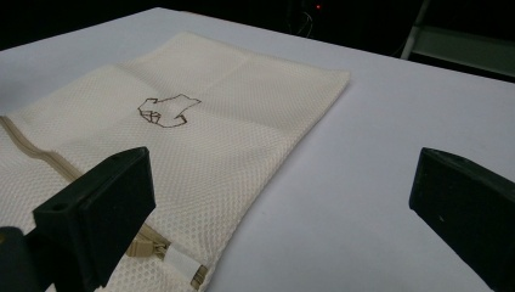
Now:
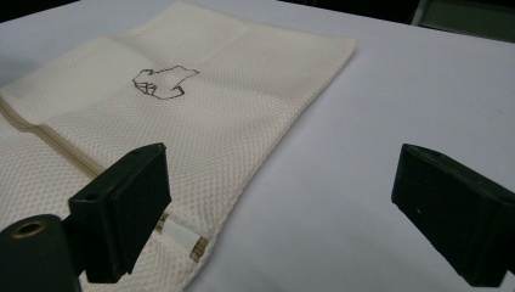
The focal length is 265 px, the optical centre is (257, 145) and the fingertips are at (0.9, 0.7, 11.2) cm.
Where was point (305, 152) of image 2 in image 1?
[301, 183]
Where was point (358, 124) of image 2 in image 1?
[351, 156]
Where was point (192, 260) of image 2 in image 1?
[192, 288]
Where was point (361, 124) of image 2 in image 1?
[354, 156]
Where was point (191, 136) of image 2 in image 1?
[192, 165]
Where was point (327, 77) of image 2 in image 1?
[321, 108]
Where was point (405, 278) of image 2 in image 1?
out of view
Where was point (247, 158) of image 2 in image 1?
[246, 188]
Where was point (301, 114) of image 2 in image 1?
[297, 146]
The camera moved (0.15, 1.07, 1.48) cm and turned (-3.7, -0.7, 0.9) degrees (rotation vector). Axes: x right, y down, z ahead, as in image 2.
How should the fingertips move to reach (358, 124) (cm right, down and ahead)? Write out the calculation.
Match in image 1: (351, 156)
Lens distortion: small
Without the rotation = (351, 156) rotated by (3.7, 0.7, -0.9) degrees = (355, 137)
Parallax in y = 137 - 124 = 13 px
Pixels from centre = 137 - 145 = -8 px
Depth = (focal length * move down - pixels from centre * move ahead) / parallax = (265 * 1.07 - (-8) * 1.48) / 13 = (283.55 - (-11.84)) / 13 = 295.39 / 13 = 22.7 cm
Right of the camera = (x - centre x) * depth / focal length = (358 - 257) * 22.7 / 265 = 8.7 cm
Down from the camera = (y - centre y) * depth / focal length = (124 - 145) * 22.7 / 265 = -1.8 cm
From the fingertips = (right, down, depth) - fingertips = (8.7, -1.8, 22.7) - (0.9, 0.7, 11.2) = (7.8, -2.5, 11.5) cm
Between the fingers? no
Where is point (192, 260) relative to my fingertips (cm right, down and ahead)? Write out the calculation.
Match in image 1: (192, 288)
Lens distortion: small
Without the rotation = (192, 288) rotated by (3.7, 0.7, -0.9) degrees = (199, 267)
Parallax in x = 199 - 192 = 7 px, too small to triangulate
Depth ≈ 14.8 cm
Right of the camera = (x - centre x) * depth / focal length = (192 - 257) * 14.8 / 265 = -3.6 cm
Down from the camera = (y - centre y) * depth / focal length = (260 - 145) * 14.8 / 265 = 6.4 cm
From the fingertips = (right, down, depth) - fingertips = (-3.6, 6.4, 14.8) - (0.9, 0.7, 11.2) = (-4.5, 5.7, 3.6) cm
Between the fingers? no
